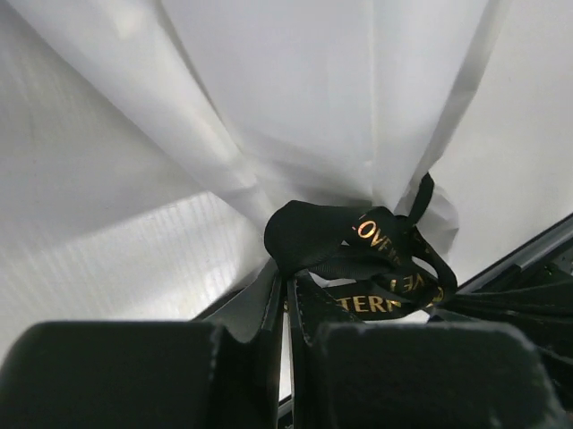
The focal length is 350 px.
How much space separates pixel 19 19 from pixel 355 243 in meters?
0.147

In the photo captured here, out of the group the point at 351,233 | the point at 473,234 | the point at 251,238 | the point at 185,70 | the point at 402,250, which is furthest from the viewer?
the point at 473,234

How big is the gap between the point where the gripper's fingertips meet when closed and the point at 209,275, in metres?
0.066

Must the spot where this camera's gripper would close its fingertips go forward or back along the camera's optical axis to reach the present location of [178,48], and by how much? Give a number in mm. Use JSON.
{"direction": "back", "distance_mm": 43}

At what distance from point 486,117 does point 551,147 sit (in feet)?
0.434

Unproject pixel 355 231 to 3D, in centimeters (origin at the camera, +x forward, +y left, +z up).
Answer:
(14.9, -2.8, -0.5)

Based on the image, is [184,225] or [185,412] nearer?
[185,412]

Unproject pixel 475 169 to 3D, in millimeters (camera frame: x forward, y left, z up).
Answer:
(290, -155, 42)

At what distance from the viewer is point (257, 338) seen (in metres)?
0.062

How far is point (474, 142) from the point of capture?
0.274 m

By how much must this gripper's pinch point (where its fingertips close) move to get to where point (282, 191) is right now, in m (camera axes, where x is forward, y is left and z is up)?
(0.002, 0.001, 0.029)

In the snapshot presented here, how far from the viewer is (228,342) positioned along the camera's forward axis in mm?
39

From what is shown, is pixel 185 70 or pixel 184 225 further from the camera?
pixel 184 225

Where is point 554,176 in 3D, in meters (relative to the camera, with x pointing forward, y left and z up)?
(0.374, -0.286, 0.047)

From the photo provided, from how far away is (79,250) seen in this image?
0.156 meters

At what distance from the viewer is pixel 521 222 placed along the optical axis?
379mm

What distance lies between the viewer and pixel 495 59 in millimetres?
246

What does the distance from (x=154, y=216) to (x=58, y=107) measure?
0.059 metres

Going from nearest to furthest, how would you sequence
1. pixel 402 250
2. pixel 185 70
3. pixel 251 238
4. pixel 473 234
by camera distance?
pixel 185 70 → pixel 402 250 → pixel 251 238 → pixel 473 234

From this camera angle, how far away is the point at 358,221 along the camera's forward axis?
0.147 metres

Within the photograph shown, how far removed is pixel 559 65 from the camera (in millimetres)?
290

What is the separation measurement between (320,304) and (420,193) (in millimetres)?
124

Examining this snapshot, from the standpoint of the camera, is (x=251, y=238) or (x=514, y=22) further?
(x=514, y=22)

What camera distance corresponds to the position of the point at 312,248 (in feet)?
0.455

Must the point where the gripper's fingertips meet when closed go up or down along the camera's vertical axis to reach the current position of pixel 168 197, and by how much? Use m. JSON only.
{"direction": "up", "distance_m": 0.028}

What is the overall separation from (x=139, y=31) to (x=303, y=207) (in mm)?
84

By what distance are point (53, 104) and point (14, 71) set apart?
0.047 feet
